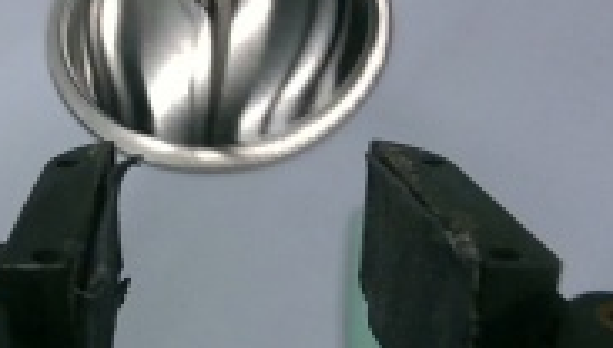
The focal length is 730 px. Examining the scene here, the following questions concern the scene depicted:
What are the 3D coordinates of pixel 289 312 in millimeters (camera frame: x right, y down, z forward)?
(-7, 46, 248)

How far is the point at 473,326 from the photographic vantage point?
0.252 feet

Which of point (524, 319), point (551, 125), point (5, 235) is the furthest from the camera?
point (551, 125)

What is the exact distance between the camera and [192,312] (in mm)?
247

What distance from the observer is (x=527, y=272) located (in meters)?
0.076

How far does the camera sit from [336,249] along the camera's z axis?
0.848ft

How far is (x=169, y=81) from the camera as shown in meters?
0.278

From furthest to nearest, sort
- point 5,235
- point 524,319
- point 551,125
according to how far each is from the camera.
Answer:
point 551,125 > point 5,235 > point 524,319

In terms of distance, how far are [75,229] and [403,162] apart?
4.4cm

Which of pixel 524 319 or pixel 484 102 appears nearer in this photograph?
pixel 524 319

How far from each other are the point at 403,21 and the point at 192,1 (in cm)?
8.6

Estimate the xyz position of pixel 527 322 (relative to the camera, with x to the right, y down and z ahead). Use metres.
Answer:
(0.021, 0.015, 0.077)

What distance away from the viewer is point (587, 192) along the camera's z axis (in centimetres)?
27.1

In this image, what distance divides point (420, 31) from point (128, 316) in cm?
15.9

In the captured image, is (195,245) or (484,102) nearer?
(195,245)

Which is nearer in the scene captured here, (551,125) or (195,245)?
(195,245)

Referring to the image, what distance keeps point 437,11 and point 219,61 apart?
0.300ft

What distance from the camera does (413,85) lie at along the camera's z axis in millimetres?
289

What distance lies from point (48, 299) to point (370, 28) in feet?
0.803

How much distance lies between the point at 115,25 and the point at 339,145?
104mm

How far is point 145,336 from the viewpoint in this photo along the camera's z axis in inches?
9.55

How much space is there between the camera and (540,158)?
27.6cm

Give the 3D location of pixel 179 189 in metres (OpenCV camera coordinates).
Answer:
(-0.048, 0.006, 0.267)
